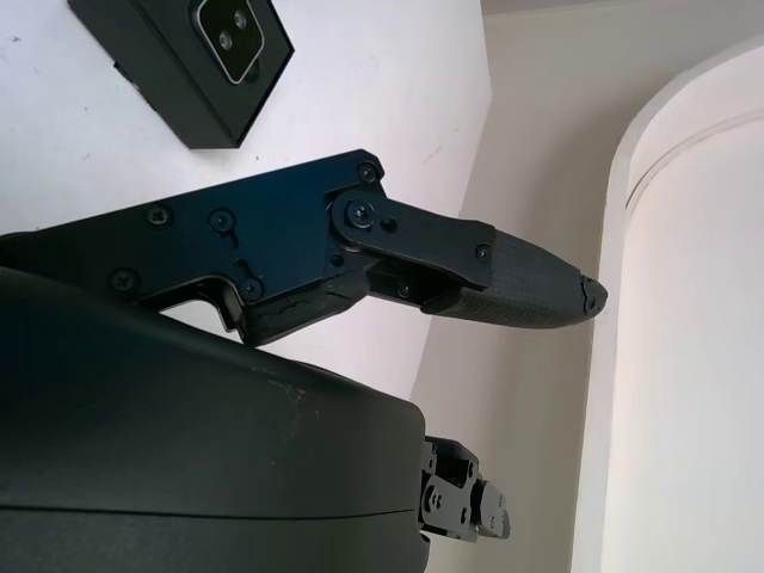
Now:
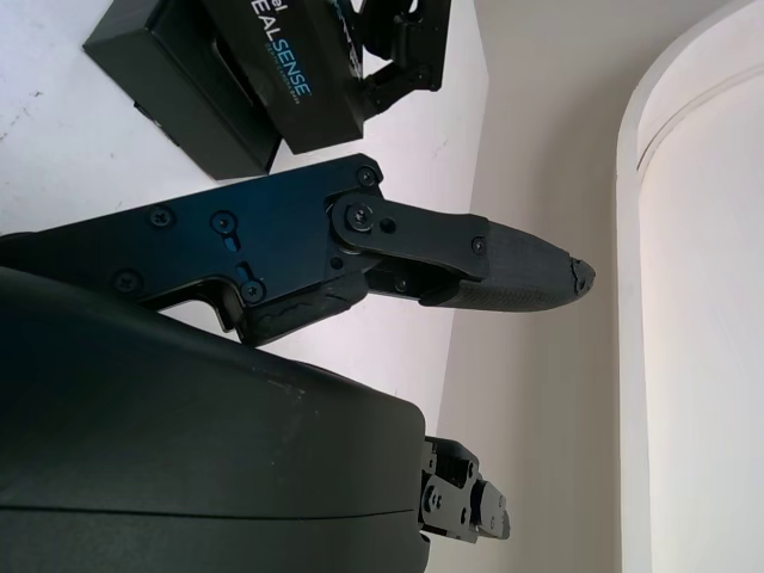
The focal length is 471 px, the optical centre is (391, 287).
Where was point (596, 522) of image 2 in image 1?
[550, 540]
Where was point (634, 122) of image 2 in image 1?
[628, 152]
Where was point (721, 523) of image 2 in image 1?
[672, 553]
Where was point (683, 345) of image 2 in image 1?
[654, 374]
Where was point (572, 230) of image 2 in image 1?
[559, 252]
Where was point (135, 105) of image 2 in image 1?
[115, 65]
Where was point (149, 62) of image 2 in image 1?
[129, 24]
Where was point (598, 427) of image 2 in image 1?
[563, 447]
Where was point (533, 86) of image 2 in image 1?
[536, 108]
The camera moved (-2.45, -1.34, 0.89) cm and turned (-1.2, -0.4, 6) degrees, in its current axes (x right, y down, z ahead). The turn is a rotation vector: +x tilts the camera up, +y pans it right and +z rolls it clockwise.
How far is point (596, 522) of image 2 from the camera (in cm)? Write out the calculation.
Same point in image 1: (550, 540)
Lens distortion: small
With the camera's turn undone = (550, 540) rotated by (1.2, 0.4, -6) degrees = (577, 510)
Parallax in x = 577 - 596 = -19 px
Pixels from centre = 577 - 391 = 186 px
Depth = (focal length * move right - pixels from centre * move ahead) / parallax = (471 * (-2.45) - 186 * 0.89) / (-19) = (-1153.95 - 165.54) / (-19) = -1319.49 / (-19) = 69.4 cm
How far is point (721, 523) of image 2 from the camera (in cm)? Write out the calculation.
Same point in image 1: (672, 553)
Lens distortion: small
With the camera's turn undone = (672, 553) rotated by (1.2, 0.4, -6) degrees = (699, 511)
Parallax in x = 699 - 721 = -22 px
Pixels from centre = 699 - 391 = 308 px
Depth = (focal length * move right - pixels from centre * move ahead) / parallax = (471 * (-2.45) - 308 * 0.89) / (-22) = (-1153.95 - 274.12) / (-22) = -1428.07 / (-22) = 64.9 cm
